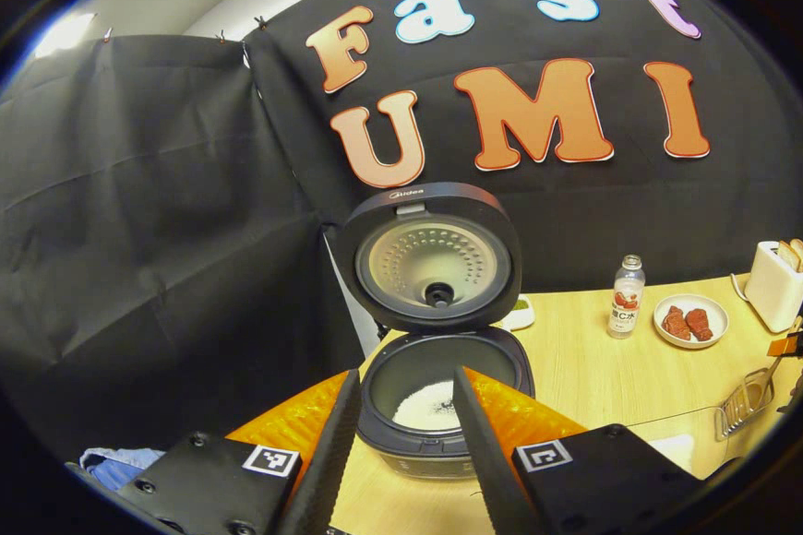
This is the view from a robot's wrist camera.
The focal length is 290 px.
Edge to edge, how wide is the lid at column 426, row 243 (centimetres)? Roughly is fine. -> About 23 centimetres
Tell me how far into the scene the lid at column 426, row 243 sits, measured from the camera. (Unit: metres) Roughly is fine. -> About 0.36 metres
